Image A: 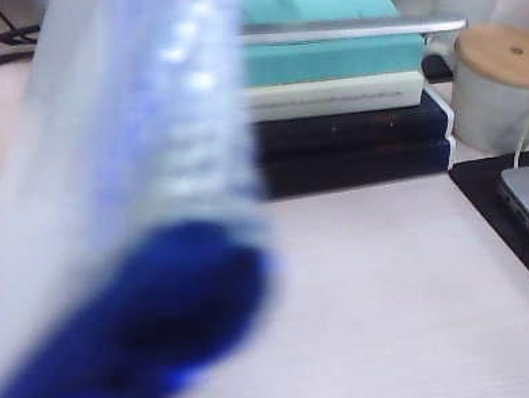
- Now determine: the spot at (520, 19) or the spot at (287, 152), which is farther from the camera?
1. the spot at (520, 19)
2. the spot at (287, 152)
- 1.
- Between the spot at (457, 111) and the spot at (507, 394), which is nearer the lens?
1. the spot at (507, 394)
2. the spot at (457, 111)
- 1.
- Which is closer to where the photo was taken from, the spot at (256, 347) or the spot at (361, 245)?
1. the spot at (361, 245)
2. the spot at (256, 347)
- 2.
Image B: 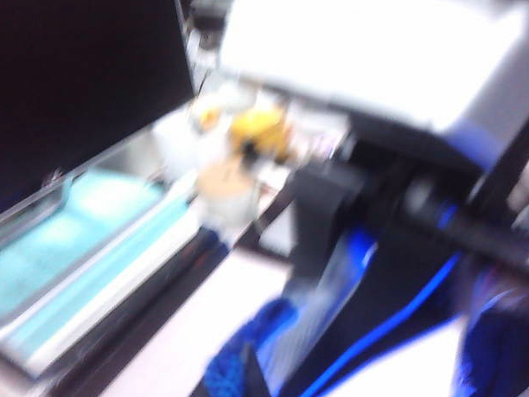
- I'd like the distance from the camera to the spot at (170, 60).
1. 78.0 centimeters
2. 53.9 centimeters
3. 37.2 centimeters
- 2.
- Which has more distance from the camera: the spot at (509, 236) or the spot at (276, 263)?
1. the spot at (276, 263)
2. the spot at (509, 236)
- 1.
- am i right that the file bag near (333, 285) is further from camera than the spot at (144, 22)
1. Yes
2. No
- 2.
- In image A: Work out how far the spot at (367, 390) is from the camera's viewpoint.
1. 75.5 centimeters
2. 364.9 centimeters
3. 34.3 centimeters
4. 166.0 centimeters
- 3.
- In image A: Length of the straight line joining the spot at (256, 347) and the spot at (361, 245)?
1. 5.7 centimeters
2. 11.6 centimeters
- 2.
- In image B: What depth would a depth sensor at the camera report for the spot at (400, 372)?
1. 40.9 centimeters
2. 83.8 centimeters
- 1.
